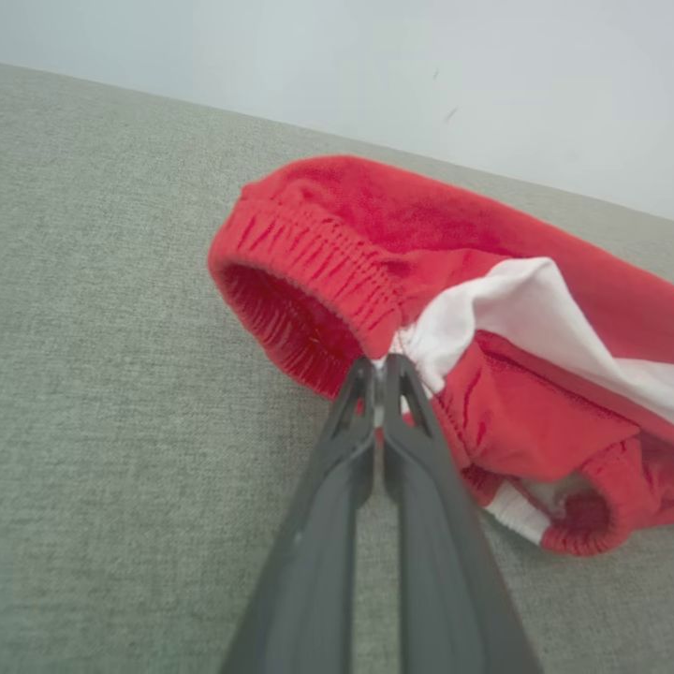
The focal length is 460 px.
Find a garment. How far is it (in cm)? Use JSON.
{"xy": [649, 408], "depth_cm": 14.9}
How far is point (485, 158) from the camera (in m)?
0.593
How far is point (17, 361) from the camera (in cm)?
14.0
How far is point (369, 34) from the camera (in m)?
0.477
